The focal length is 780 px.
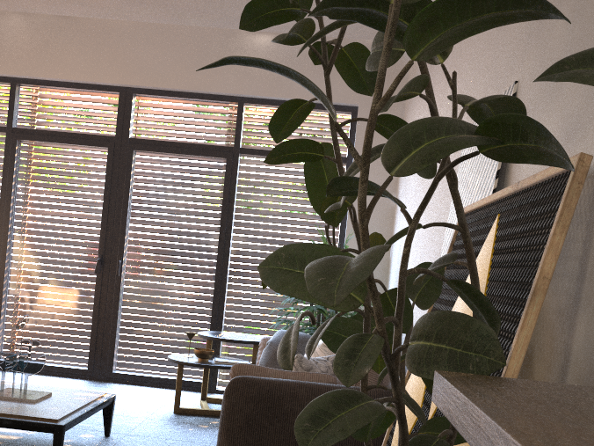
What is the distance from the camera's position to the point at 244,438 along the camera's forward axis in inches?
159

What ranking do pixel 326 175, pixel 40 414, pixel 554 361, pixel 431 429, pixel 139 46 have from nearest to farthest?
pixel 431 429 < pixel 554 361 < pixel 326 175 < pixel 40 414 < pixel 139 46

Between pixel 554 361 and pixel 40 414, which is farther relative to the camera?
pixel 40 414

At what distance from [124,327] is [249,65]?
6.96m

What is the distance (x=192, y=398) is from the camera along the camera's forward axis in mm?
7131

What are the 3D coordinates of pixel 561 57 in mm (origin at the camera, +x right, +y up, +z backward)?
(753, 469, -2293)

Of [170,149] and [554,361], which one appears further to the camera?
[170,149]

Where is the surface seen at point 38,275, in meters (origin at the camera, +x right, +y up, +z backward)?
(-2.60, -0.53, -7.73)

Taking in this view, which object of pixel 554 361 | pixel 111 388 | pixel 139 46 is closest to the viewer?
pixel 554 361

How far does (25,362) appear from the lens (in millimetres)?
4813

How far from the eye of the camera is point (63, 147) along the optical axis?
780cm

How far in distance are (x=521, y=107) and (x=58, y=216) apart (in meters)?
6.97

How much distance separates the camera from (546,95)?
7.87ft

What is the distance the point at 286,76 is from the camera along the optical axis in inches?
40.2

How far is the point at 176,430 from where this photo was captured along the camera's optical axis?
5.69 m

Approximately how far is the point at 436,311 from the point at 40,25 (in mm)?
7456

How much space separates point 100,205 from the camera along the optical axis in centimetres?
775

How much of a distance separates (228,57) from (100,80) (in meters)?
7.02

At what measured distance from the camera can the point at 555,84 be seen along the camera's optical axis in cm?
232

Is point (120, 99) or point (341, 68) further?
point (120, 99)

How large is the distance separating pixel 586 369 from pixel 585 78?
1071 millimetres

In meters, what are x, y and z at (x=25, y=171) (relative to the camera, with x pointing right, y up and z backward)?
(-2.73, 0.51, -7.80)

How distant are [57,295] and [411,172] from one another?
7172 mm
